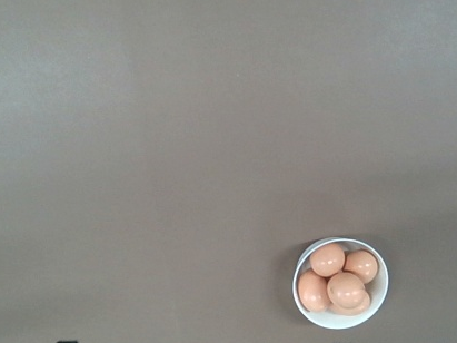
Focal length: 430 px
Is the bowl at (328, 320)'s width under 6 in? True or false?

True.

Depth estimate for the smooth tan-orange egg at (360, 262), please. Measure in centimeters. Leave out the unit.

52.2

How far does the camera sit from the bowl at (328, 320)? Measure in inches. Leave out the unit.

21.0

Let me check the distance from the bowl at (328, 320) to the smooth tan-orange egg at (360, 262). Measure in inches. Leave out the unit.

3.3

